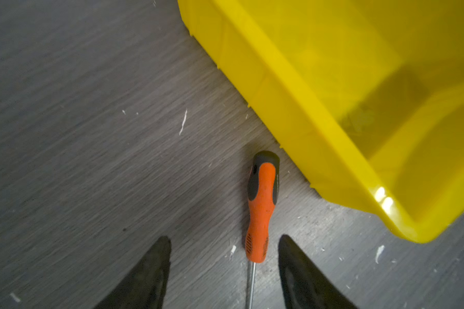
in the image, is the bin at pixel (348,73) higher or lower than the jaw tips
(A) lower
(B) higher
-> B
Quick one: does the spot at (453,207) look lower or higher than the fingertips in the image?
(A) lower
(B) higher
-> B
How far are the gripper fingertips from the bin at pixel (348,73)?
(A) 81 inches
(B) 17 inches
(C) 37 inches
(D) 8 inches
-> D
